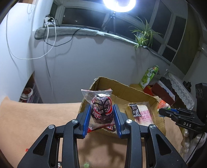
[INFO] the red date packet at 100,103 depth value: 11cm
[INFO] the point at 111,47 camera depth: 53cm
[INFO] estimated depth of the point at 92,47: 50cm
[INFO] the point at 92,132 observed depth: 18cm
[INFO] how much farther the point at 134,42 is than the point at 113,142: 37cm
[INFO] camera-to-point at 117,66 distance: 67cm
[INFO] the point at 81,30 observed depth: 40cm
